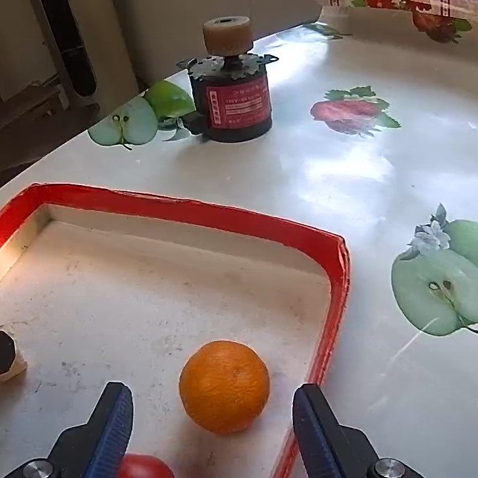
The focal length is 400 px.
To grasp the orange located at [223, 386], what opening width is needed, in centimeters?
The real width of the orange located at [223, 386] is roughly 3.4 cm.
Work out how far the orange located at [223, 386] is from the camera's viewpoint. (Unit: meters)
The estimated depth of the orange located at [223, 386] from the camera is 0.140 m.
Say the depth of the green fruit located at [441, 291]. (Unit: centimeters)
From the viewpoint of this photo, the green fruit located at [441, 291] is 18.0 cm away.
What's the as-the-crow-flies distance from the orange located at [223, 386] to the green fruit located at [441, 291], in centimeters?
distance from the orange located at [223, 386] to the green fruit located at [441, 291] is roughly 12.3 cm
